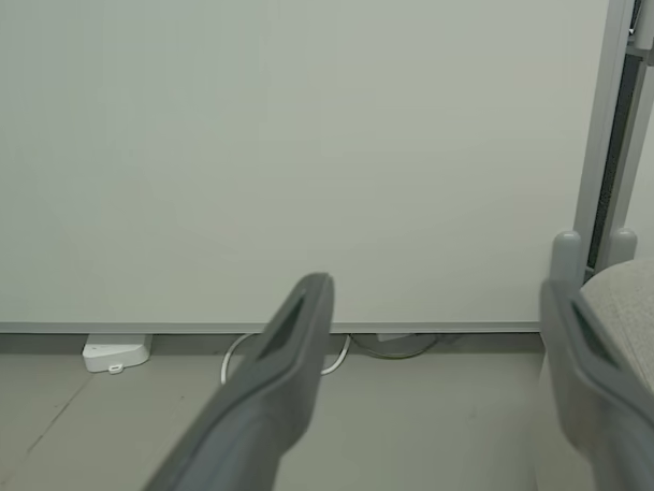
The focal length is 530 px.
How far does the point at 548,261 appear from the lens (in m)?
0.72

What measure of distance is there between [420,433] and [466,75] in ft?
1.59

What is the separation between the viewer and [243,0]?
2.071ft

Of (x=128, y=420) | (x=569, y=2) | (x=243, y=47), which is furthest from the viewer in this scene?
(x=128, y=420)

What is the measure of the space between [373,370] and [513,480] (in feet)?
0.96

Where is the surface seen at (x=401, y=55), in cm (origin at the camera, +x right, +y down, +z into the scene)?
(8.7, -22.6, 62.4)

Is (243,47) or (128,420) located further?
(128,420)

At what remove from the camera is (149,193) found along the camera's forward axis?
773 millimetres

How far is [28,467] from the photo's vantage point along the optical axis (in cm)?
75.7

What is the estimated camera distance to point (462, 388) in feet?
2.58

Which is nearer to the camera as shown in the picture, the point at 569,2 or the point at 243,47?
the point at 569,2

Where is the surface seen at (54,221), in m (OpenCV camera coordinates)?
(-0.375, -0.032, 0.819)

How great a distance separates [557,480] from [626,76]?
1.597 feet

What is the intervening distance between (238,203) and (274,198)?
5.0 cm

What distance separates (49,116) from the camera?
29.22 inches

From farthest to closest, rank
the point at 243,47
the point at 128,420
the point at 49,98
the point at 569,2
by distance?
the point at 128,420, the point at 49,98, the point at 243,47, the point at 569,2

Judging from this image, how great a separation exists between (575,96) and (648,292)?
32.2 centimetres

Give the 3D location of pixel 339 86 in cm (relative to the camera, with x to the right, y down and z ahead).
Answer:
(1.6, -19.4, 65.7)

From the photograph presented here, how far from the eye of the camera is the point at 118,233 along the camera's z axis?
812 mm

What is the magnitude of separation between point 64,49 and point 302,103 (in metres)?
0.28

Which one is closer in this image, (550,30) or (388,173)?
(550,30)

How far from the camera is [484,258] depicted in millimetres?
736

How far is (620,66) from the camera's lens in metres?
0.58
